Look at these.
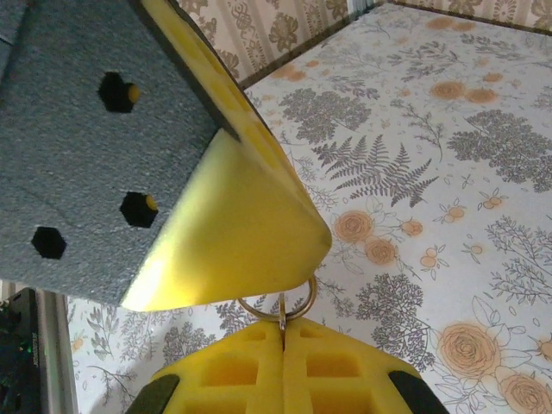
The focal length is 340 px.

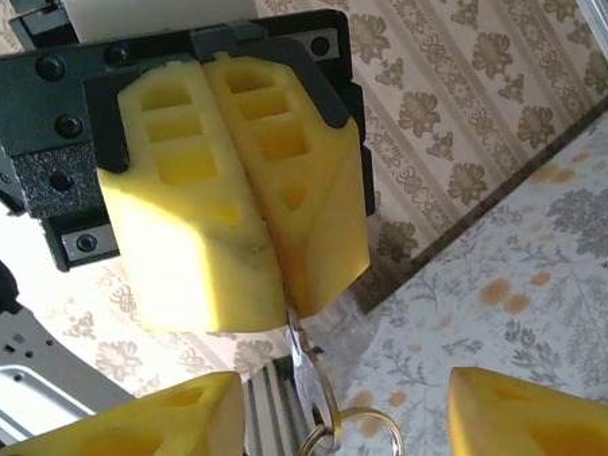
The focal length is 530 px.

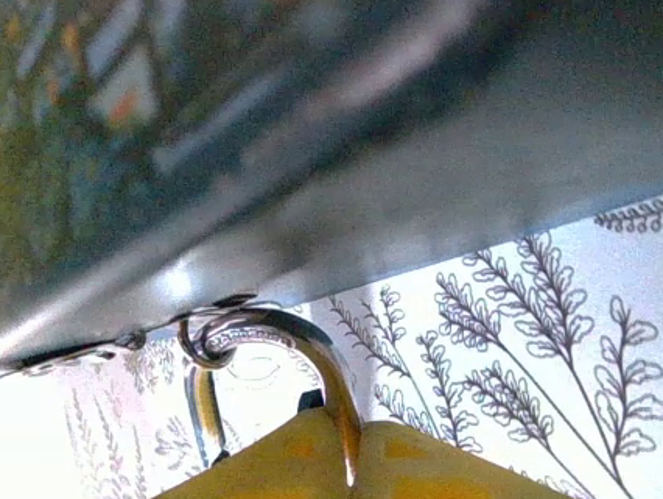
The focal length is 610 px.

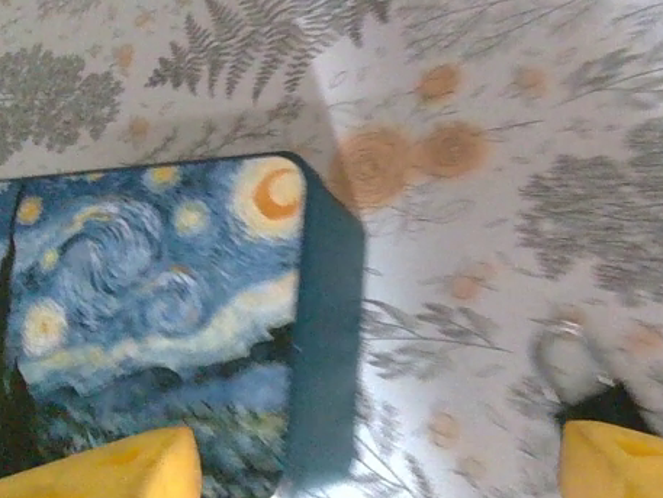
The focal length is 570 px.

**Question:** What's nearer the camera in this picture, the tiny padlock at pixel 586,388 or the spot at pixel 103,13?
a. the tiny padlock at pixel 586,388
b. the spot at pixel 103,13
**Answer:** a. the tiny padlock at pixel 586,388

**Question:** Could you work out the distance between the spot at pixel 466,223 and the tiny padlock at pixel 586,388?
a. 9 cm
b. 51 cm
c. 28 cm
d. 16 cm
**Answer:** a. 9 cm

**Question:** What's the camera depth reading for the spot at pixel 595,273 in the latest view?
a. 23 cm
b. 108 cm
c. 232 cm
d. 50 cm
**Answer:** a. 23 cm

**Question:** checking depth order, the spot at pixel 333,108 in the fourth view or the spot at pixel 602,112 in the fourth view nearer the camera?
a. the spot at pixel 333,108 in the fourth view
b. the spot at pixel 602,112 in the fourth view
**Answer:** b. the spot at pixel 602,112 in the fourth view

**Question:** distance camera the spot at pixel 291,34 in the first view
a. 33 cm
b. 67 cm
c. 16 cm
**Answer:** b. 67 cm

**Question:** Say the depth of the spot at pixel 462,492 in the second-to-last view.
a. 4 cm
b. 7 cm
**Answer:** b. 7 cm

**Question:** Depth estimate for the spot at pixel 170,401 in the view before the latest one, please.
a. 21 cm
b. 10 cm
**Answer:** a. 21 cm

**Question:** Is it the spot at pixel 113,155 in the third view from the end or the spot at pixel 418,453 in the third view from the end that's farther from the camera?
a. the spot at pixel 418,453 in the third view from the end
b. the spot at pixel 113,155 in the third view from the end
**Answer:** a. the spot at pixel 418,453 in the third view from the end

